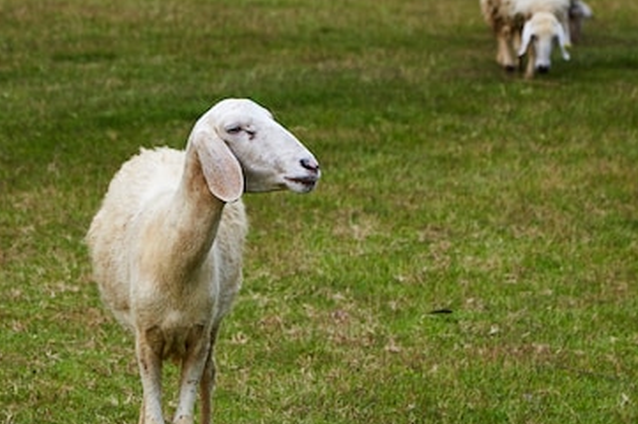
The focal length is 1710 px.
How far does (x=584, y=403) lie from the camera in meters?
6.84

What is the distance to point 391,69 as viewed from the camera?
13501 millimetres

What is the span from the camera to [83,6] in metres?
15.9

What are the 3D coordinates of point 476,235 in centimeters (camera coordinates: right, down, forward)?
(86, 13, 933)

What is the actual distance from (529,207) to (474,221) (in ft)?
1.48

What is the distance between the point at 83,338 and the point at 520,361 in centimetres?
192

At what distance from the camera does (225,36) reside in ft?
48.4

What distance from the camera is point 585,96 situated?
12.7 meters

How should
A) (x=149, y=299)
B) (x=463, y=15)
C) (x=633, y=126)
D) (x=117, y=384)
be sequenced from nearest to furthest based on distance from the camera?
1. (x=149, y=299)
2. (x=117, y=384)
3. (x=633, y=126)
4. (x=463, y=15)

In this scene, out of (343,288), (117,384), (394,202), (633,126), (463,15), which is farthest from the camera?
(463,15)

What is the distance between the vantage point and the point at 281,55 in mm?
14038

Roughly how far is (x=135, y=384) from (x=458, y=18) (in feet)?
31.4

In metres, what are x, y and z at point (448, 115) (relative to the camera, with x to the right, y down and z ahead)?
(0.91, -0.68, 12.10)

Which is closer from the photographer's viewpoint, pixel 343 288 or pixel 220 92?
pixel 343 288

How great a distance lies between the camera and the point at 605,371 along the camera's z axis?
23.8 feet

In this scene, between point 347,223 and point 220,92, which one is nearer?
point 347,223

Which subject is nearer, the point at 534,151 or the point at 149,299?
the point at 149,299

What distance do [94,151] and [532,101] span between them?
11.4 feet

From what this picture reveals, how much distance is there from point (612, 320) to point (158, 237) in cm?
322

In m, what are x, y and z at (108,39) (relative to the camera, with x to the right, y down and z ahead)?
(-1.77, -1.45, 14.49)

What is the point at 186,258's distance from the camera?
531cm

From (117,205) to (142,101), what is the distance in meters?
6.14

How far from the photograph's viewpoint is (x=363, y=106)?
12239 mm
